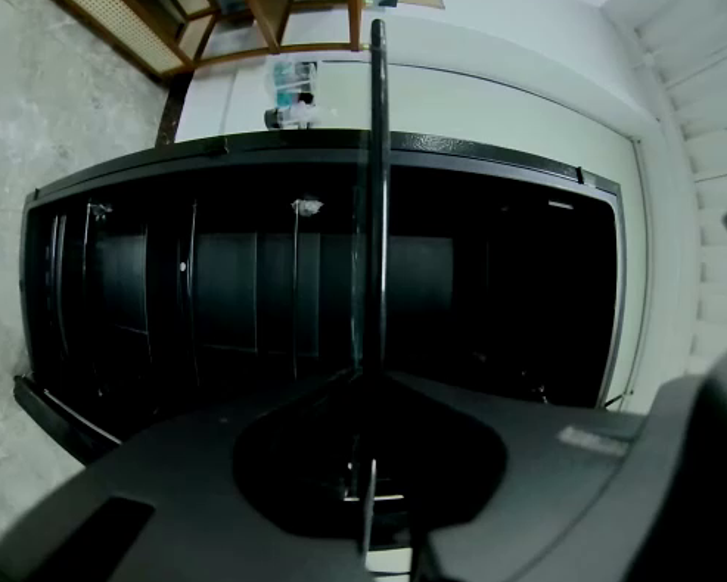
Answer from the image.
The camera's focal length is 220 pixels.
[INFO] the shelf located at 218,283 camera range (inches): 18.5
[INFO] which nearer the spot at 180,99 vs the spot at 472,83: spot at 180,99
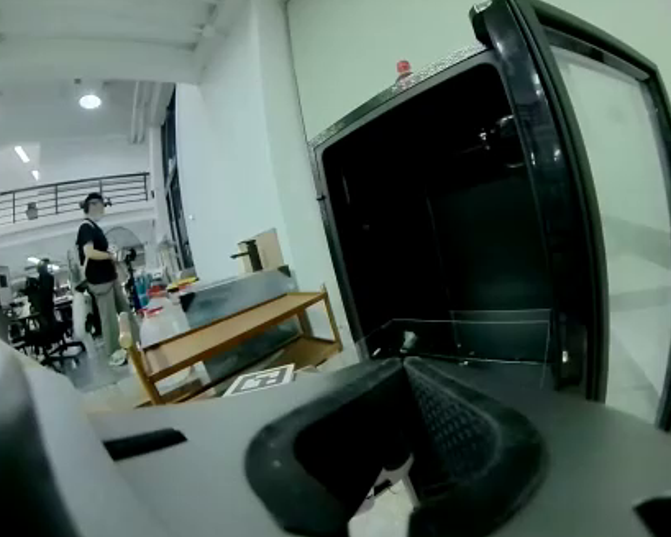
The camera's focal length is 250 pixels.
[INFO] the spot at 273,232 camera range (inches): 53.4
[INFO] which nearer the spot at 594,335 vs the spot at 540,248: spot at 594,335
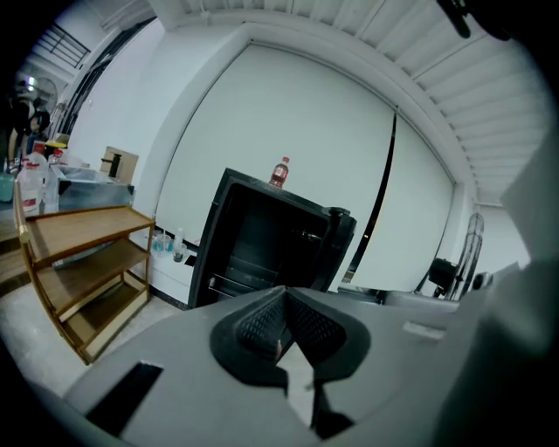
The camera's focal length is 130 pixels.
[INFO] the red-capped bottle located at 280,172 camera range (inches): 20.1
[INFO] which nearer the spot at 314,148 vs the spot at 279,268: spot at 279,268
